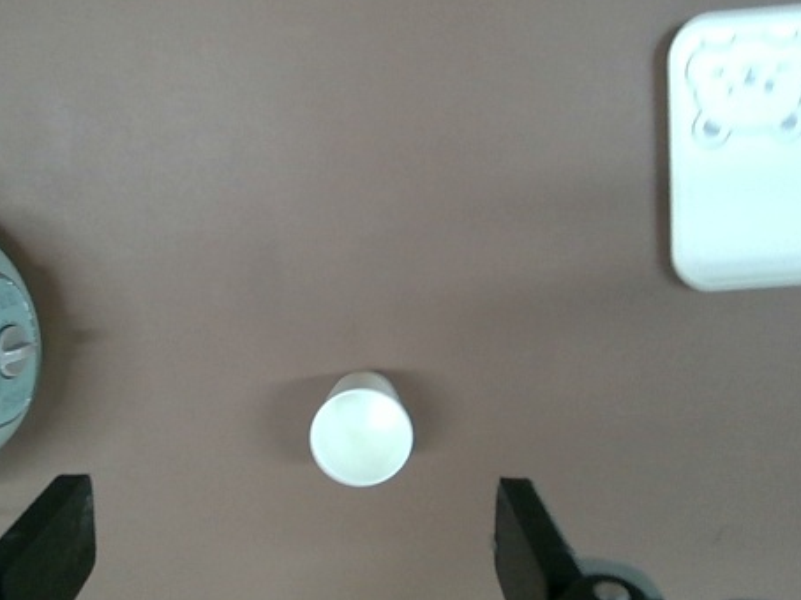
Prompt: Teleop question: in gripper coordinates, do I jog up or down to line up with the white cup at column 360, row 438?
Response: down

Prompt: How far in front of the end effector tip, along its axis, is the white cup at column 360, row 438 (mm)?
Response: 346

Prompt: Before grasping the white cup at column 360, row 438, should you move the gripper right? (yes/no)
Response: yes

